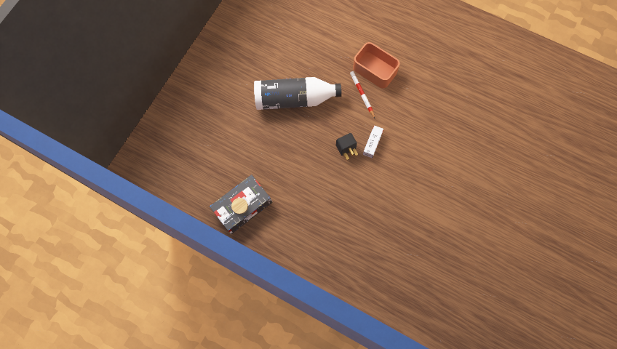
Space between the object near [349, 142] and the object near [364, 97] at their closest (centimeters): 7.3
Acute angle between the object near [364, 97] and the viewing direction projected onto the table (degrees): 18
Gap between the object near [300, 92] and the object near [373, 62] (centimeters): 6.0
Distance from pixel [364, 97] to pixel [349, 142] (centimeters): 13.3
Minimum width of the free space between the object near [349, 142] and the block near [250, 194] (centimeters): 18.5
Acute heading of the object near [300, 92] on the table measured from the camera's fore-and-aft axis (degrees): 89
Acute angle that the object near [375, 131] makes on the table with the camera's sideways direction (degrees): 68
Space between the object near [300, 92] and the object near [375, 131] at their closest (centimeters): 9.9
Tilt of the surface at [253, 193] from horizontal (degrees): 0
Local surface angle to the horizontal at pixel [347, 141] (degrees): 1
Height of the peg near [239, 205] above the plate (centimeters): 1.0
